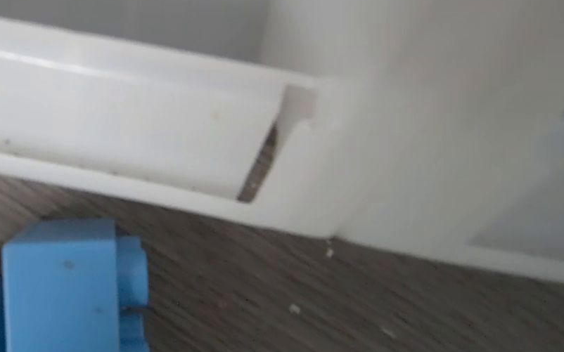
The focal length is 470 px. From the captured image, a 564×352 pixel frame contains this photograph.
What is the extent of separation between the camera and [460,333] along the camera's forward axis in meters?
0.127

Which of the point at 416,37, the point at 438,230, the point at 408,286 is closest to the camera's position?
the point at 416,37

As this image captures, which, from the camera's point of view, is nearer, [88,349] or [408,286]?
[88,349]

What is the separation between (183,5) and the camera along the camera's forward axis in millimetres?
101

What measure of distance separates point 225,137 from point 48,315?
0.039 meters

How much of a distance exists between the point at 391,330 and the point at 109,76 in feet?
0.294

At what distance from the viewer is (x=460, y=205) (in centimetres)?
7.7

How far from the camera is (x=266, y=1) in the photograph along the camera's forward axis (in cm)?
10.6

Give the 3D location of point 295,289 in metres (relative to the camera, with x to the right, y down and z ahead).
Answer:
(0.002, 0.024, 0.116)

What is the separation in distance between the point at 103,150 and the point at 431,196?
4.6cm

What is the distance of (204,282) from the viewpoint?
0.360 feet

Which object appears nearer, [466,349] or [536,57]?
[536,57]

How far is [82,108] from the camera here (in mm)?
63

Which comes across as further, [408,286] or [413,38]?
[408,286]

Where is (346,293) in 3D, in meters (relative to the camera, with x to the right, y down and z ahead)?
(0.013, 0.025, 0.119)

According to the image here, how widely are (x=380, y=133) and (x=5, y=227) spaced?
81mm

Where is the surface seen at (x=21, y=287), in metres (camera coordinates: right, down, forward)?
(-0.041, 0.017, 0.068)

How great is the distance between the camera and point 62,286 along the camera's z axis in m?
0.071

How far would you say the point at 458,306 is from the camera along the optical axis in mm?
127

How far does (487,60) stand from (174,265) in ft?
0.240

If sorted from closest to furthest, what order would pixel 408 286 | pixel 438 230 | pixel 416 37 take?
pixel 416 37, pixel 438 230, pixel 408 286

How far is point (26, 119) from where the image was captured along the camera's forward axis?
62 mm
